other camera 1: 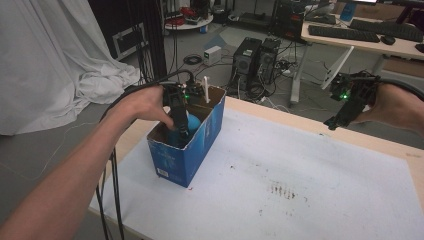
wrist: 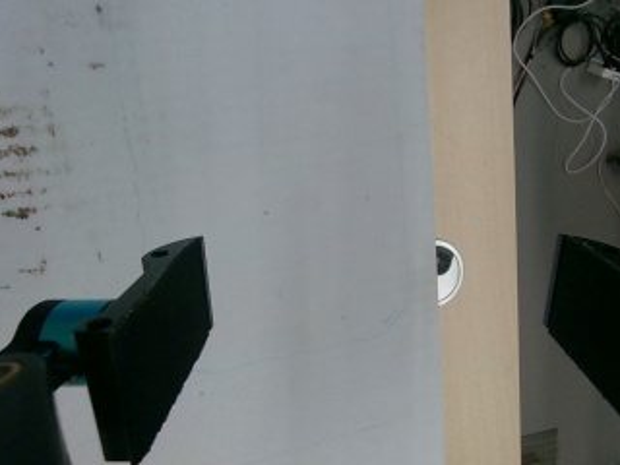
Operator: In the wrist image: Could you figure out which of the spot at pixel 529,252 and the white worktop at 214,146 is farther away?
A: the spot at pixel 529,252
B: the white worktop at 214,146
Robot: A
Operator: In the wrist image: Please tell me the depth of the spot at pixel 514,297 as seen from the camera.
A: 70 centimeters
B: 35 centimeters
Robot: B
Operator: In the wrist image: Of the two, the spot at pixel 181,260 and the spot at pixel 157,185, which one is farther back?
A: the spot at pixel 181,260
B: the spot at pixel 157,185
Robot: B
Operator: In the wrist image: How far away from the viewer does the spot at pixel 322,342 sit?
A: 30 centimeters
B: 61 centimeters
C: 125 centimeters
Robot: A
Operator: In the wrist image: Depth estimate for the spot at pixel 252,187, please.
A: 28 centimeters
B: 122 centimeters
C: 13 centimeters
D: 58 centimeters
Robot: A
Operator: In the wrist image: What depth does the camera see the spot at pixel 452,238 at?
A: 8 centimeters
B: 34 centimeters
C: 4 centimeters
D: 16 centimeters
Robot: B
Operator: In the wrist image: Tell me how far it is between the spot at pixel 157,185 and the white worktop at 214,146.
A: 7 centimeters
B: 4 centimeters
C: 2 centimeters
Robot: B
